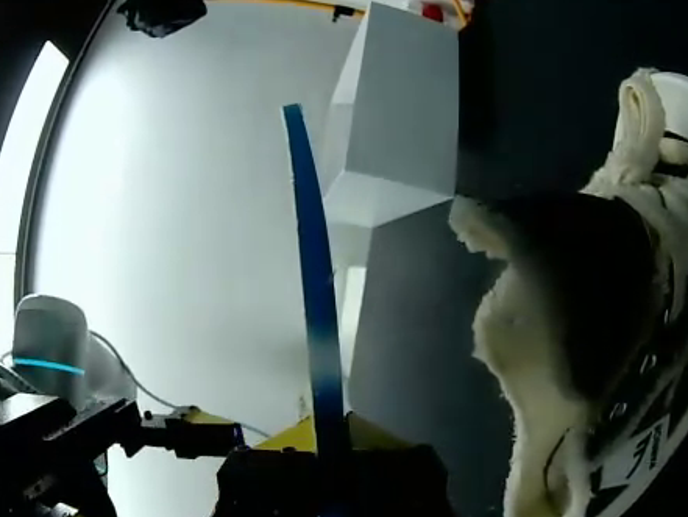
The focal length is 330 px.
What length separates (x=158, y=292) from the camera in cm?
142.2

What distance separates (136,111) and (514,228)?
1.968 m

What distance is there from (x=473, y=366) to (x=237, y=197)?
140.4cm

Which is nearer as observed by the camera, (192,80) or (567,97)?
(567,97)

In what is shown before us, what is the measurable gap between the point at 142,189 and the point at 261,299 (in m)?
0.839

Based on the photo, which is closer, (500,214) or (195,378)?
(500,214)

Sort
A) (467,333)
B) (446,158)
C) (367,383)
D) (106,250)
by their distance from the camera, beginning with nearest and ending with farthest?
(467,333)
(446,158)
(367,383)
(106,250)

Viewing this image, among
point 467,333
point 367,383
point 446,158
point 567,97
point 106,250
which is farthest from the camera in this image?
point 106,250

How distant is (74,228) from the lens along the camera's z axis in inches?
53.60

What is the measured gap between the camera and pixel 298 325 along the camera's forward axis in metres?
1.512

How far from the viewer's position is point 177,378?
55.59 inches

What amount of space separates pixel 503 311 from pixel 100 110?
84.55 inches

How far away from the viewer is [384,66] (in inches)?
14.86

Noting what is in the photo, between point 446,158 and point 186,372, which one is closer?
point 446,158

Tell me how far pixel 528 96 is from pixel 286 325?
1.405 meters

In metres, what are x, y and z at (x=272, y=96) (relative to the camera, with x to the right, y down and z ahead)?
(-0.357, -0.842, 1.526)

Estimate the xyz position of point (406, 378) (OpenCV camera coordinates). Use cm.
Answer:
(8.9, 16.8, 43.8)

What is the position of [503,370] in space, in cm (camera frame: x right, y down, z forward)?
(7.7, 5.2, 13.9)

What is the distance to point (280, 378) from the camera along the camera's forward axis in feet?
4.863

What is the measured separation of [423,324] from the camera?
1.379 ft

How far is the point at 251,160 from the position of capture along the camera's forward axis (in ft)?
4.927

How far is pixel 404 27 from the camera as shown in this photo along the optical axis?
1.267 feet

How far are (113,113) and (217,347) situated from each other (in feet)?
4.781
